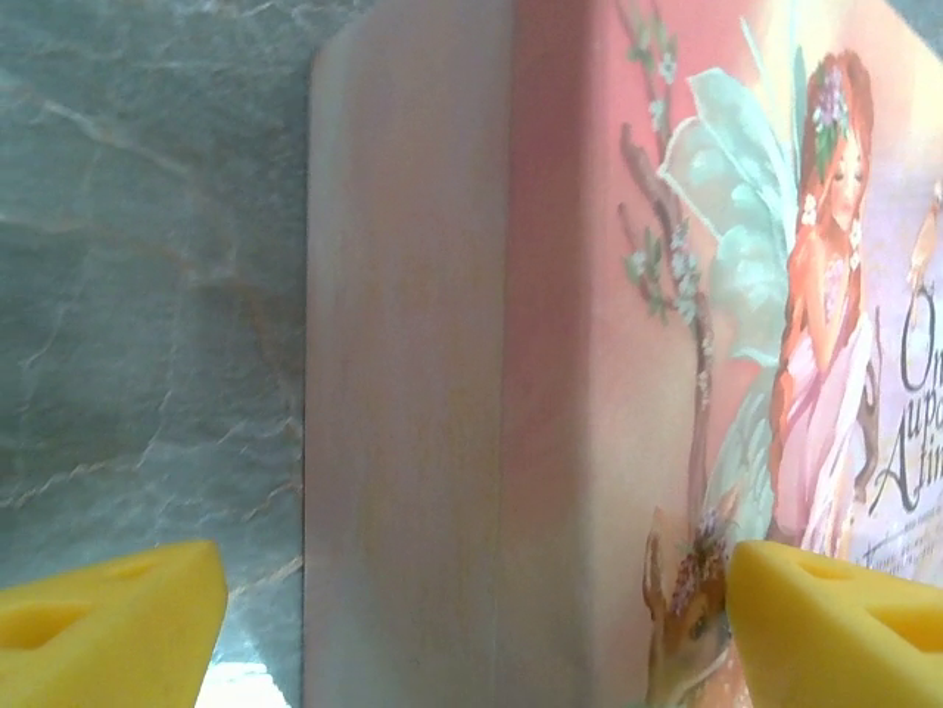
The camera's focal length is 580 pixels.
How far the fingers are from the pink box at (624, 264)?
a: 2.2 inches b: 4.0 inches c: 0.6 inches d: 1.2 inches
a: 2.2 inches
